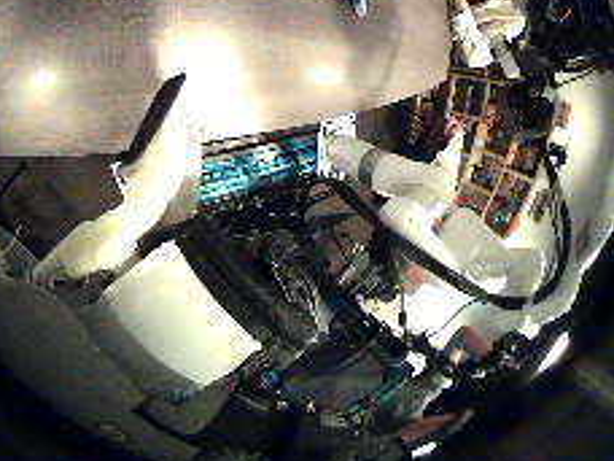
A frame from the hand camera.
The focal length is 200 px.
Which of these is closer to the viewer: the surface at x=453, y=90 or the surface at x=332, y=125?
Answer: the surface at x=332, y=125
Who's closer to the camera, the surface at x=114, y=144 or the surface at x=235, y=222?
Answer: the surface at x=114, y=144
What is the Euclidean distance between the surface at x=348, y=103 and the surface at x=203, y=95? [cm]
Answer: 28.9 centimetres
Verify: the surface at x=348, y=103 has smaller depth from the camera than the surface at x=203, y=95.
Answer: no
Roughly how far is the surface at x=235, y=222 from the surface at x=235, y=63 in the actual scene? [cm]
Answer: 38.3 centimetres
What's the depth of the surface at x=235, y=63 in this frame? [cm]
Answer: 19.4 centimetres
